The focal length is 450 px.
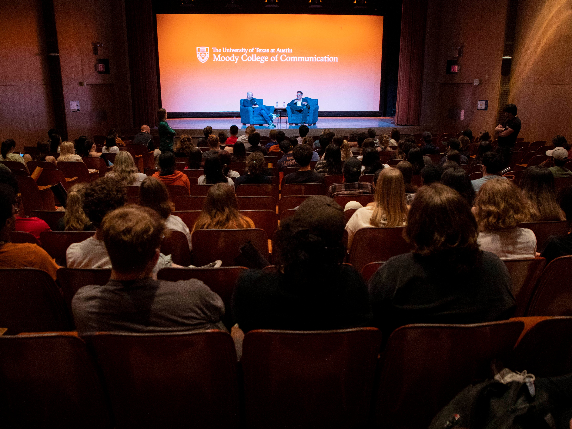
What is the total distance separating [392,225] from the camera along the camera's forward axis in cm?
303

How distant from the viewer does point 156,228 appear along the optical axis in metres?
1.70

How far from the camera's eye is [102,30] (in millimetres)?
12471

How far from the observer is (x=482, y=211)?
100 inches

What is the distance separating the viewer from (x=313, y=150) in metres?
7.71

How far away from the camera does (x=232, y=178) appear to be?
5224 mm

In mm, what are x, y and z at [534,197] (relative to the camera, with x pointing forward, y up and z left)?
(3117, 115, -1710)

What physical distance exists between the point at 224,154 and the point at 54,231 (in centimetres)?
316

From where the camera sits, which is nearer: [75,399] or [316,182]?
[75,399]

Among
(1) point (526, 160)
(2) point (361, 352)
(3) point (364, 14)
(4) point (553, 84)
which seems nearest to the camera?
(2) point (361, 352)

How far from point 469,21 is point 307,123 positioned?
5.27 m

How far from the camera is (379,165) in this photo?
5.39 meters

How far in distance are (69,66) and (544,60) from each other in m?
11.0

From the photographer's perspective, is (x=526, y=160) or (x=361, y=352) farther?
(x=526, y=160)

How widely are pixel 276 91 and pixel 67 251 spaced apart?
12.9 meters

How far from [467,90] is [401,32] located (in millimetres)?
2926

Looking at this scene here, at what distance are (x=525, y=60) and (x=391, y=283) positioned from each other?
11.1 m

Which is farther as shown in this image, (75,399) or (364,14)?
(364,14)

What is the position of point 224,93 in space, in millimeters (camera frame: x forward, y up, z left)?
(14442, 3891, 1992)

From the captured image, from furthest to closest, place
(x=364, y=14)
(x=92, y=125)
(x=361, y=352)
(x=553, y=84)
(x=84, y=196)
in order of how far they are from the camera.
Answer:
(x=364, y=14) → (x=92, y=125) → (x=553, y=84) → (x=84, y=196) → (x=361, y=352)

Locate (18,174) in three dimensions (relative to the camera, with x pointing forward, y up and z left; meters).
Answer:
(5.64, 0.51, 3.38)

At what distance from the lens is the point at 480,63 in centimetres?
1215

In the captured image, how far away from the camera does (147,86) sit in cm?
1370
